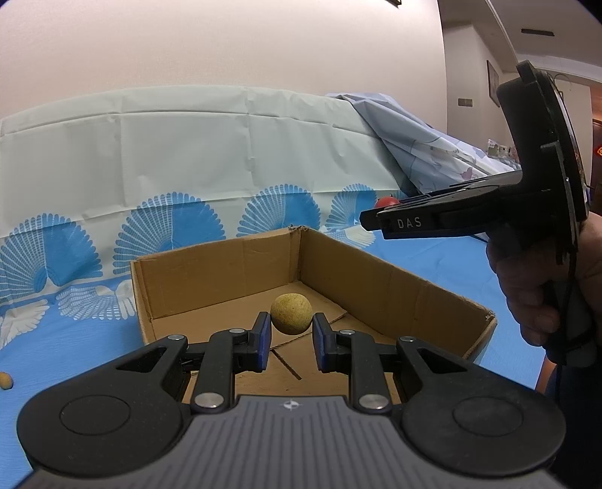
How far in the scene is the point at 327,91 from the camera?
972mm

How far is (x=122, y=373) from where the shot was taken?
0.063m

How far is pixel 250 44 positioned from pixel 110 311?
0.877 metres

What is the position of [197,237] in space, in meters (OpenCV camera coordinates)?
(-0.223, -0.032, 0.624)

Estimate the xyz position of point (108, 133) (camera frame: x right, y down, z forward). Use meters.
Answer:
(-0.394, -0.252, 0.465)

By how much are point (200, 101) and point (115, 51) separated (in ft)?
1.097

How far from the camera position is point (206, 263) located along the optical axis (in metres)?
0.393

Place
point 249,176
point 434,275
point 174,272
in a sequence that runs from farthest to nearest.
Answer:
point 249,176, point 434,275, point 174,272

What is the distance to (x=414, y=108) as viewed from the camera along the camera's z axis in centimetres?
137.7

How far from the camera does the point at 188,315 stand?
0.398 metres

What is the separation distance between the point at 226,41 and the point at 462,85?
280.7 cm

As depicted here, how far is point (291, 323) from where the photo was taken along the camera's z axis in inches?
5.71

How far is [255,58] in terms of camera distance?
0.762m

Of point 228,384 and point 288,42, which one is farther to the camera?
point 288,42

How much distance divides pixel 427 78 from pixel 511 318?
1689 millimetres

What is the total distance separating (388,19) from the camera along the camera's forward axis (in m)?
1.089

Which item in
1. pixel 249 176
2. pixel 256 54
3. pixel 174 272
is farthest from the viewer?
pixel 256 54

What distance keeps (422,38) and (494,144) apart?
6.454 ft

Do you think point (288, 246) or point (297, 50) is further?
point (297, 50)

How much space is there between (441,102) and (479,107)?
1254 mm

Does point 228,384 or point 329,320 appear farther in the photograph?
point 329,320

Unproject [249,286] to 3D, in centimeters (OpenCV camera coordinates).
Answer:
(-7.2, 5.7, 45.2)

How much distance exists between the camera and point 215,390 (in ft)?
0.212
